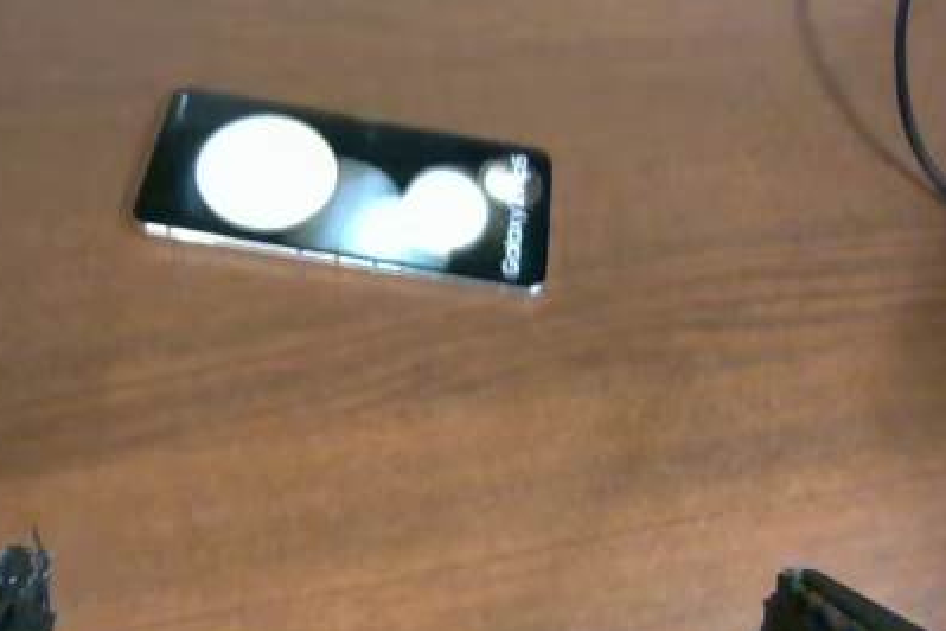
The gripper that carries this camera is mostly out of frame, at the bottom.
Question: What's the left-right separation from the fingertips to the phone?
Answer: Left 5.1 centimeters

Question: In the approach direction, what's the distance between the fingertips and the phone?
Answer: 24.0 centimeters

